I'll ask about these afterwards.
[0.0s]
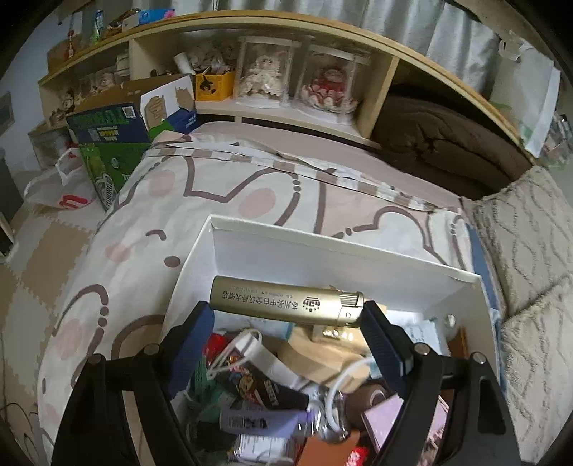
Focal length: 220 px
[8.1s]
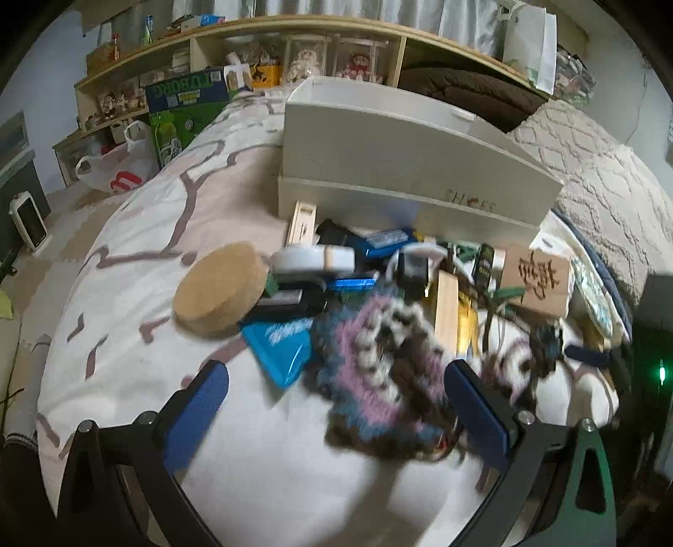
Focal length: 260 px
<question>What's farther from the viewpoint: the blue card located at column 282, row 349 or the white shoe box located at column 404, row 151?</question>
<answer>white shoe box</answer>
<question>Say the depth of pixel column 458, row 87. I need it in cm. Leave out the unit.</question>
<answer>53.2</answer>
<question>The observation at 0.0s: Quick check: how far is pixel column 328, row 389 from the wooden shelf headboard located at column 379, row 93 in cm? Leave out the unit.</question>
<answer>57.0</answer>
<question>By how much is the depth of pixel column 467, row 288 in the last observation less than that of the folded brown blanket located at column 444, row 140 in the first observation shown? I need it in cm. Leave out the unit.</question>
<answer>17.8</answer>
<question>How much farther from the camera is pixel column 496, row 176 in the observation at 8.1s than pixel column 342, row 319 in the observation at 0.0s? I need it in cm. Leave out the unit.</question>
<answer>8.9</answer>
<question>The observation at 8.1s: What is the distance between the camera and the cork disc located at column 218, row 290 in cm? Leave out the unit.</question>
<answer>14.0</answer>
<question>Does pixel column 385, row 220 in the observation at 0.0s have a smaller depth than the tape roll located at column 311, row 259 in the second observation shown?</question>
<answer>no</answer>
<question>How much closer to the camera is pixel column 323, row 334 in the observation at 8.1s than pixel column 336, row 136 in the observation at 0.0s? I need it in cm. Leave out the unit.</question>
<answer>37.5</answer>
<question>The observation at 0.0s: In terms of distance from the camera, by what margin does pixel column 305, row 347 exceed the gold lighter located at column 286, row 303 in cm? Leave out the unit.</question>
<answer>7.0</answer>
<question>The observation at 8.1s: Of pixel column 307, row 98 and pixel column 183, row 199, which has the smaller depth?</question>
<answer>pixel column 183, row 199</answer>
